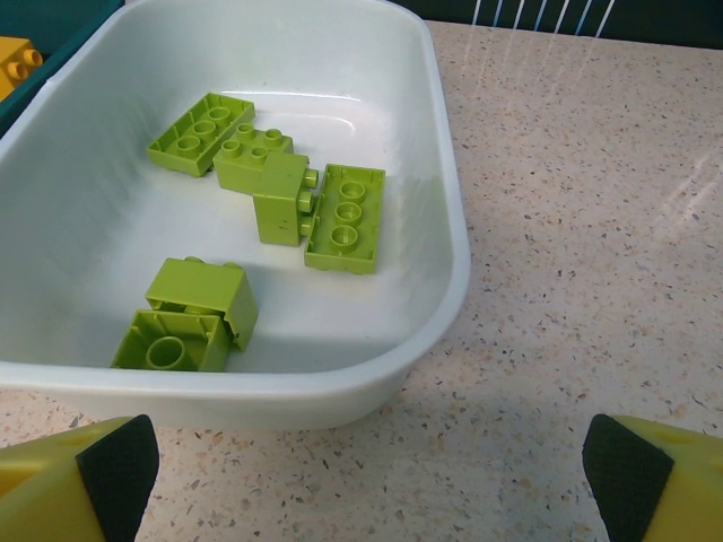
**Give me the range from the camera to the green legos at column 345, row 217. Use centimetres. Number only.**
21.3

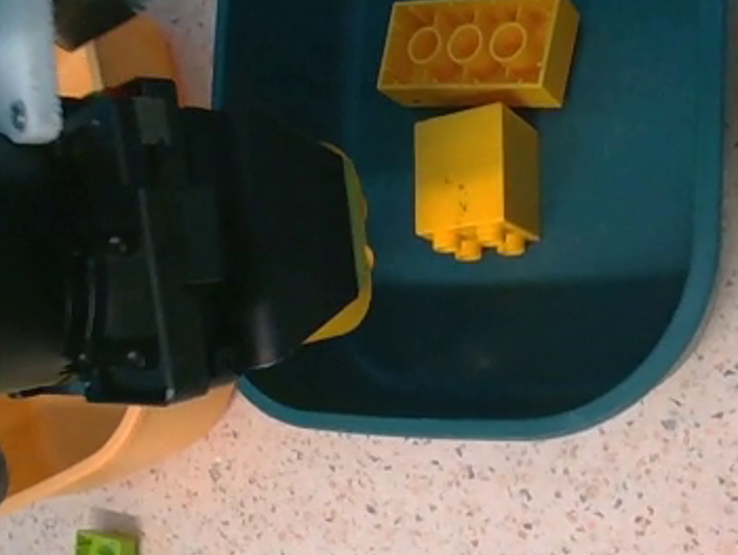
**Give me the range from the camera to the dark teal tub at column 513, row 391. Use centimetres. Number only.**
28.2

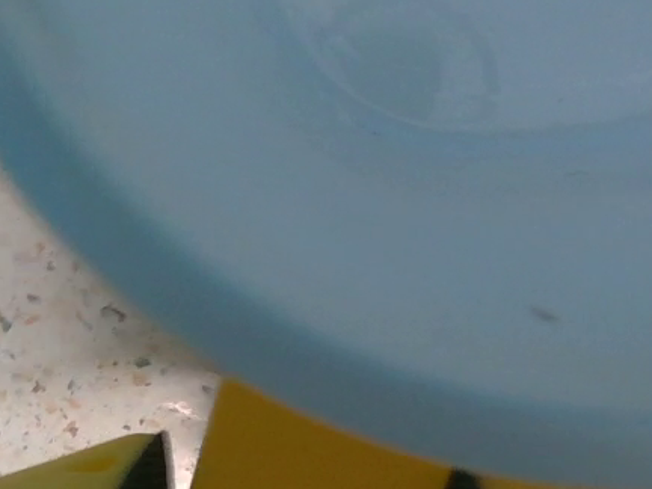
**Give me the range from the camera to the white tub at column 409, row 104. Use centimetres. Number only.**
9.6

